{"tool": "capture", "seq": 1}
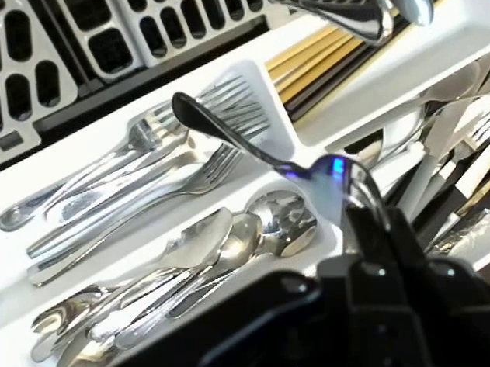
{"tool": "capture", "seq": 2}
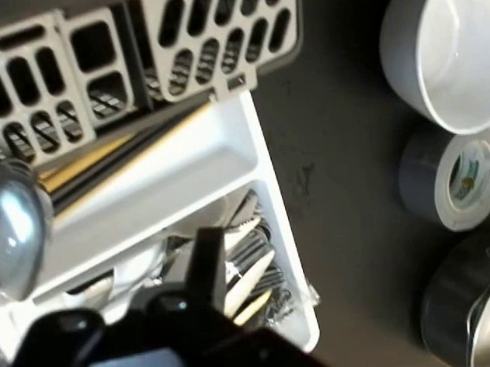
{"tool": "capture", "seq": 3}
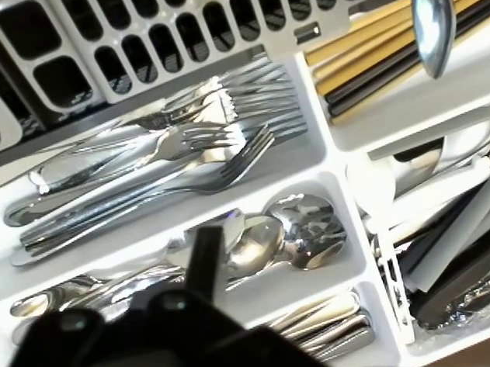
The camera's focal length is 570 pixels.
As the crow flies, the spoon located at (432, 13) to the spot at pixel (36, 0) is 0.156 m.
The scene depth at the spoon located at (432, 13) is 0.221 m.
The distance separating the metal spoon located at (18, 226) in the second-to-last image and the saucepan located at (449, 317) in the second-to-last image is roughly 0.556 m.
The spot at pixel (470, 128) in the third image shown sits 0.407 m from the camera.
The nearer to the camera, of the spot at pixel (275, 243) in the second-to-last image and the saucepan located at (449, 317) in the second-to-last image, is the spot at pixel (275, 243) in the second-to-last image.
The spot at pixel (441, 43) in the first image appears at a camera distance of 0.511 m.
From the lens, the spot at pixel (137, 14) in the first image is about 0.298 m away.
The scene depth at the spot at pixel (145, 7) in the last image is 0.242 m.
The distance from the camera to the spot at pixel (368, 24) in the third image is 0.386 m.
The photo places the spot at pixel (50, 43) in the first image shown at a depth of 0.286 m.
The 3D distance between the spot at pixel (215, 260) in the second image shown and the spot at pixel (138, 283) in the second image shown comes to 0.325 m.
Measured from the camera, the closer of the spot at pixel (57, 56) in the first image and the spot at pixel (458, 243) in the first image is the spot at pixel (57, 56) in the first image.
